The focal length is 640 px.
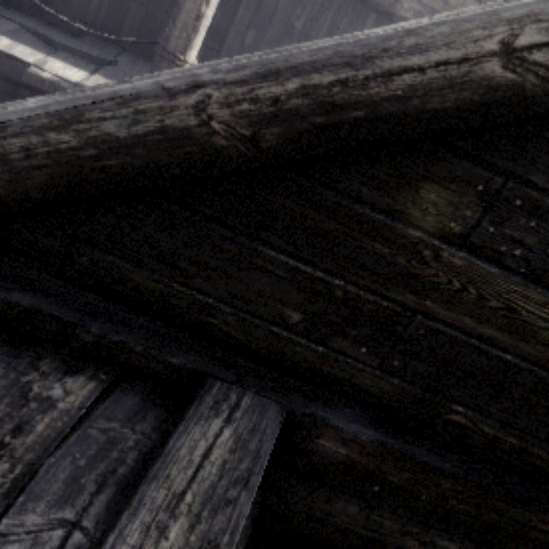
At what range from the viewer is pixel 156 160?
257 centimetres

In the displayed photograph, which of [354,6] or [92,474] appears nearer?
[92,474]

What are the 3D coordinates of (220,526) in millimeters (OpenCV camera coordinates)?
(-174, 881, 2254)

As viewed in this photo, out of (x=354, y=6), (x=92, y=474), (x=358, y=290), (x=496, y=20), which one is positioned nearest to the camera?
(x=496, y=20)

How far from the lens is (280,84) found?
235 cm

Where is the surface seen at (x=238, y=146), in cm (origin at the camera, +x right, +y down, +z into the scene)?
(-11, -47, 247)

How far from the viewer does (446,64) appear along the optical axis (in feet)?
7.10

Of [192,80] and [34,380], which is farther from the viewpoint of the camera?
[34,380]

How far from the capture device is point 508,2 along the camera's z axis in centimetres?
216

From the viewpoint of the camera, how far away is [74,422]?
2.71 m

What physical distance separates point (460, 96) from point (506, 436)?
5.39 ft

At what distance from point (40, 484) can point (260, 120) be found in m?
1.48

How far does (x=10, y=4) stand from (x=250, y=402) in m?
9.14

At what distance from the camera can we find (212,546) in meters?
2.17

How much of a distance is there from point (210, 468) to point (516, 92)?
1767 millimetres

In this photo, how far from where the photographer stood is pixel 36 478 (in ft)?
7.72

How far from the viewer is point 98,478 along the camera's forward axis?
2.44m

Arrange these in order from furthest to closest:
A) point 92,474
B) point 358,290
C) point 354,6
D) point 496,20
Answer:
point 354,6 → point 358,290 → point 92,474 → point 496,20

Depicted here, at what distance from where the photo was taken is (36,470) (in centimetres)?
246

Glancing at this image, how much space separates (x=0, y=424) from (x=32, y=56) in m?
6.82

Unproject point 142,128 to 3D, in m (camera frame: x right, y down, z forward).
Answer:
(-0.46, -0.53, 2.52)

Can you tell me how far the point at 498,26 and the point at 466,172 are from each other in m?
0.59
